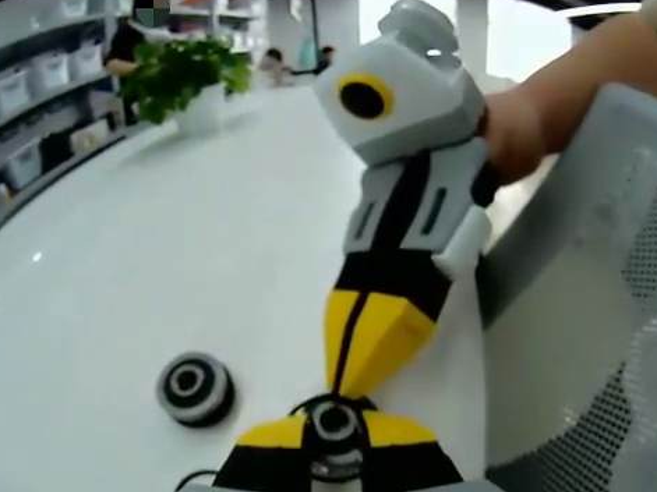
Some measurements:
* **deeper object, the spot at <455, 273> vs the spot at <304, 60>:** The spot at <304, 60>.
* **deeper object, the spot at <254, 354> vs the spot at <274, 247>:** The spot at <274, 247>.
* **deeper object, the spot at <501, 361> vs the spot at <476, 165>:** The spot at <501, 361>.
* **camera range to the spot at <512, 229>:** 19.9 centimeters.
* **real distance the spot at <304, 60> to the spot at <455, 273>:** 208.3 centimeters.
